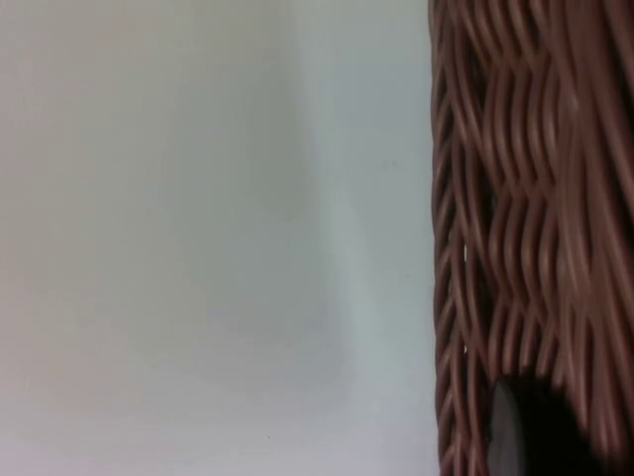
Operator: Give the depth of the spot at [83, 446] relative to the camera.
Robot: 34.7 centimeters.
Operator: i need the depth for the spot at [200, 395]
Robot: 37.5 centimeters.
Operator: Is the spot at [334, 163] at a shallower depth than the spot at [75, 65]? Answer yes or no.
Robot: No.
Operator: Tell me the distance from the viewpoint to the spot at [320, 408].
Robot: 40.5 centimeters.
Operator: Can you tell how far the spot at [47, 338] is from the camera?
Robot: 34.4 centimeters.
Operator: I want to know how far the spot at [211, 264] is from the camera.
Robot: 38.3 centimeters.
Operator: From the spot at [75, 65], how far is the spot at [200, 395]?
Robot: 21.0 centimeters.
